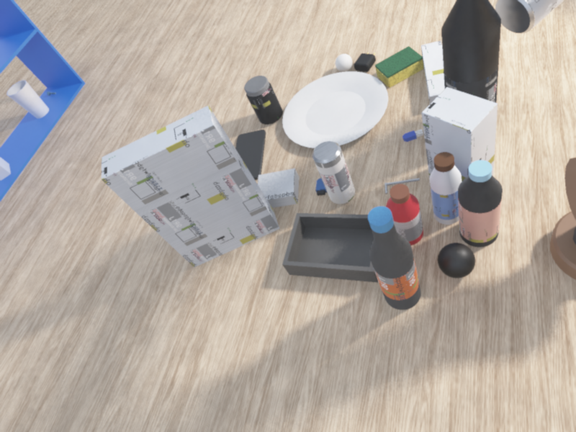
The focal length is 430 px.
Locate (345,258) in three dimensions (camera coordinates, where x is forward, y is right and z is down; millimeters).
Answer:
(787, 106, 77)

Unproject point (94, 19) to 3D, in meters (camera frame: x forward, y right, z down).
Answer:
(1.874, -0.841, -0.857)

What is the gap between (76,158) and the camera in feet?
4.216

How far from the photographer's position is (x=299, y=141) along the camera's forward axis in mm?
982

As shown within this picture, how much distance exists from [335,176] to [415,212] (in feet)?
0.549

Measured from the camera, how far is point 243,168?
0.758m

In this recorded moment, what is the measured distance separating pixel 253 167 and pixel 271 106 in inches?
6.27

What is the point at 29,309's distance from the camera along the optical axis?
3.244 ft

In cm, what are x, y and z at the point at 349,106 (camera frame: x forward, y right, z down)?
(101.4, 14.5, -25.8)

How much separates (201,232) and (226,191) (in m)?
0.112

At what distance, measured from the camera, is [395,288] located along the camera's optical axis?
0.638 meters

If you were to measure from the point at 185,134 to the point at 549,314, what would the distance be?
1.979 feet

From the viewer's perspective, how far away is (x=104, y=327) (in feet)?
2.909

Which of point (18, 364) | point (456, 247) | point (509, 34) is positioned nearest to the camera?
point (456, 247)

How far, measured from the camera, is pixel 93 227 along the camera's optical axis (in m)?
1.079

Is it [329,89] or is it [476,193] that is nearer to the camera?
[476,193]

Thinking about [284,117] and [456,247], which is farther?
[284,117]

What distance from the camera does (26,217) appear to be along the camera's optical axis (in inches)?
47.19

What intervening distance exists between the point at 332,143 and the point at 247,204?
0.627 feet

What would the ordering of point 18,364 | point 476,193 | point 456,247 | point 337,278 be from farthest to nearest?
point 18,364 > point 337,278 > point 456,247 > point 476,193

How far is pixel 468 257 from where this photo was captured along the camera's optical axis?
66.3cm

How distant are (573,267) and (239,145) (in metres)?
0.731

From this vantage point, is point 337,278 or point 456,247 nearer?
point 456,247
